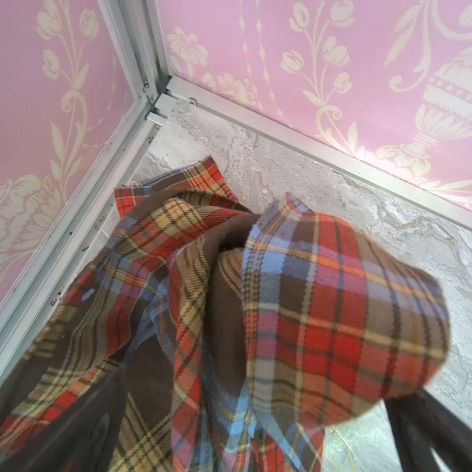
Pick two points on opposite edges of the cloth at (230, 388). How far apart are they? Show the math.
Actual size ≈ 15.3 cm
Opposite edges: (66, 293), (322, 442)
Size in the image = √((322 − 66)² + (442 − 293)²) = 296 px
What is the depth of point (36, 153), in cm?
24.3
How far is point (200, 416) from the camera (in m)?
0.12
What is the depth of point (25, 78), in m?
0.21
